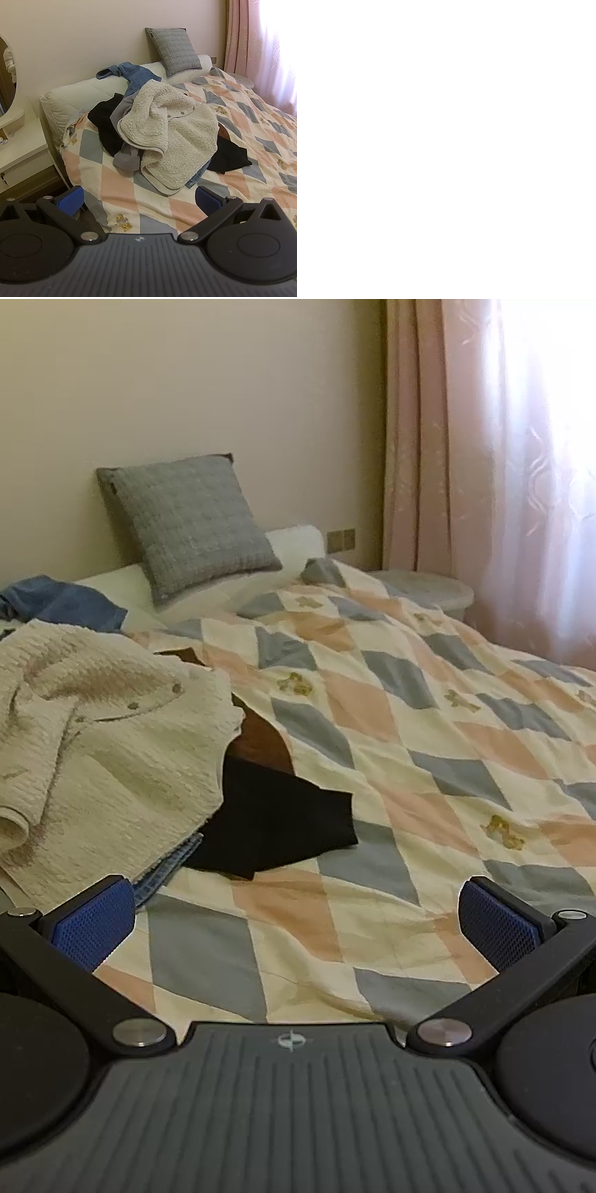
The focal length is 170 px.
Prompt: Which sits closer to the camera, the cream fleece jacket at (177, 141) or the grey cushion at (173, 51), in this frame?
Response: cream fleece jacket

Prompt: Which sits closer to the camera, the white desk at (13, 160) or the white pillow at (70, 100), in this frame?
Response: white desk

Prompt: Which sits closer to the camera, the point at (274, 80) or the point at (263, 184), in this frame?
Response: point at (263, 184)

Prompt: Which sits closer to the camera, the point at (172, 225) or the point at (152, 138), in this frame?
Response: point at (172, 225)

